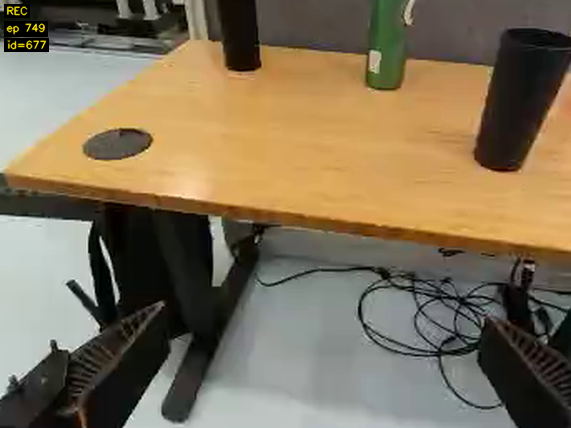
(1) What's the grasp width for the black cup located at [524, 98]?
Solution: 72 millimeters
